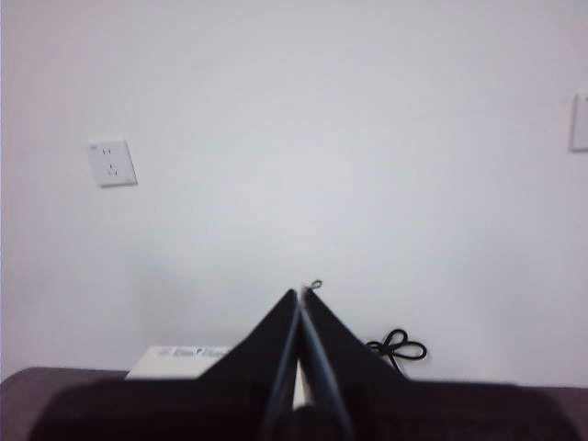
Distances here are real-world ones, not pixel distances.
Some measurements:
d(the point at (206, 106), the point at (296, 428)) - 71.6cm
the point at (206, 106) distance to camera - 73.8cm
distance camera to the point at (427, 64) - 66.4cm
